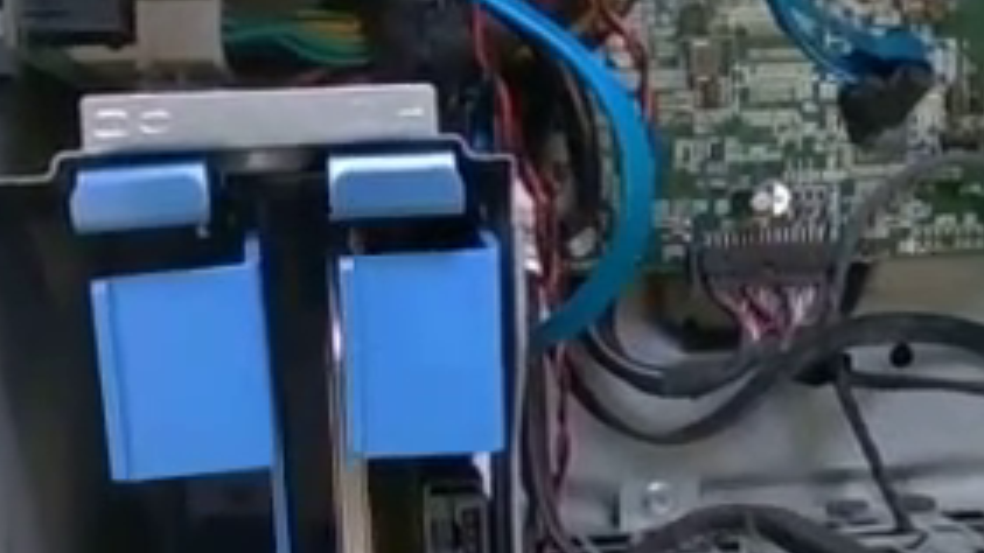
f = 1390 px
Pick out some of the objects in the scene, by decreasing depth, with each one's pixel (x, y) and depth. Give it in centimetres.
1. black cable: [698, 372], 31.6 cm
2. black cable: [548, 99], 24.7 cm

